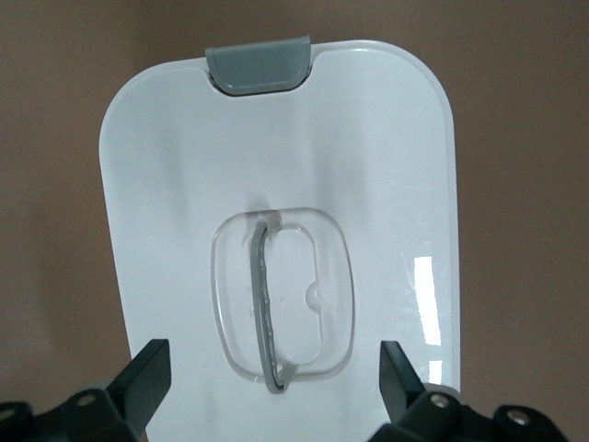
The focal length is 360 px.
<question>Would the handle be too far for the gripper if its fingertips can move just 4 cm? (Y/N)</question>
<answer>Y</answer>
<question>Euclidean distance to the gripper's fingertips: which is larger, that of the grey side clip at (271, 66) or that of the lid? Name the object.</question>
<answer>grey side clip</answer>
